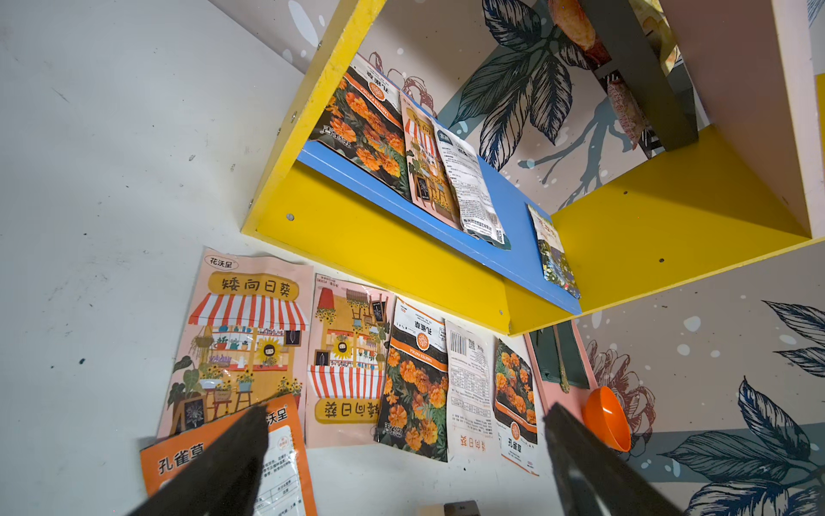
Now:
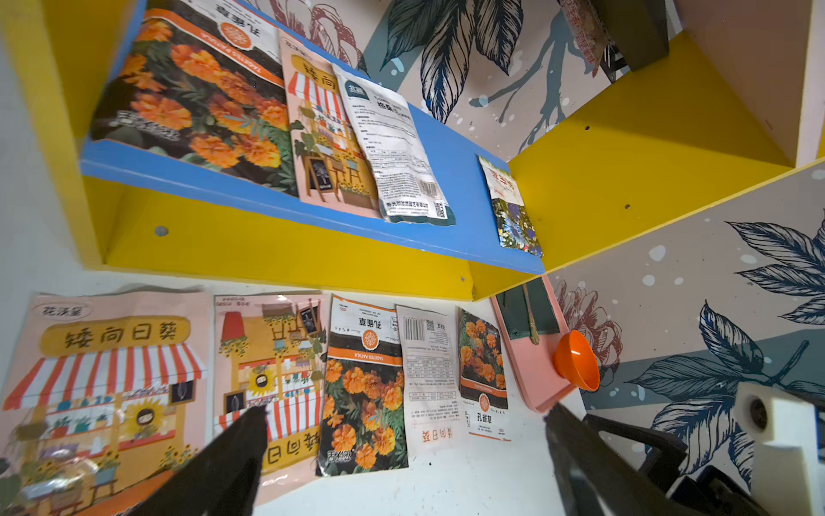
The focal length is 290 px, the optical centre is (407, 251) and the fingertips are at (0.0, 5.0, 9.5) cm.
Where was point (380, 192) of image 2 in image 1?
[460, 210]
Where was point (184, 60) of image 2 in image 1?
[351, 102]
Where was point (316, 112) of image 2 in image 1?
[420, 147]
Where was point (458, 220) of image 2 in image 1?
[512, 248]
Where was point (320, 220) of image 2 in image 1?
[420, 220]
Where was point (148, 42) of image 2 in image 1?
[336, 88]
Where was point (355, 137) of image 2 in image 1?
[444, 169]
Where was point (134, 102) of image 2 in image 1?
[331, 122]
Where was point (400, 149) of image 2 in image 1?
[473, 184]
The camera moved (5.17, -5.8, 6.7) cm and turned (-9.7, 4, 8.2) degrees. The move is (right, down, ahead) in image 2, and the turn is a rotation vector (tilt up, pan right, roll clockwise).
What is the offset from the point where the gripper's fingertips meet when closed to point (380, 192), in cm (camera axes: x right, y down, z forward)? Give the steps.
Match in image 1: (460, 210)
Lens distortion: small
With the camera's turn undone = (460, 210) rotated by (9.7, -4, -8.2) degrees = (431, 153)
Shift in x = 431 − 380 = 51 px
Pixels from centre = 431 − 407 = 24 px
Depth = (focal length × move right − pixels from centre × move ahead) / shift = (290 × 5.17 − 24 × 6.7) / 51 = (1499.3 − 160.8) / 51 = 1338.5 / 51 = 26.2 cm
Right of the camera ≈ -2.5 cm
Down from the camera ≈ -5.1 cm
From the fingertips = (right, down, depth) − fingertips = (-2.5, -5.1, 26.2) − (0.0, 5.0, 9.5) = (-2.5, -10.1, 16.7) cm
Between the fingers? no
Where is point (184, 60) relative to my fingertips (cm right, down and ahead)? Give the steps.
Match in image 1: (351, 102)
Lens distortion: small
With the camera's turn undone = (351, 102) rotated by (9.7, -4, -8.2) degrees = (295, 42)
Shift in x = 295 − 184 = 111 px
Pixels from centre = 295 − 407 = -112 px
Depth = (focal length × move right − pixels from centre × move ahead) / shift = (290 × 5.17 − (-112) × 6.7) / 111 = (1499.3 − (-750.4)) / 111 = 2249.7 / 111 = 20.3 cm
Right of the camera ≈ -15.6 cm
Down from the camera ≈ -12.5 cm
From the fingertips = (right, down, depth) − fingertips = (-15.6, -12.5, 20.3) − (0.0, 5.0, 9.5) = (-15.6, -17.5, 10.8) cm
Between the fingers? no
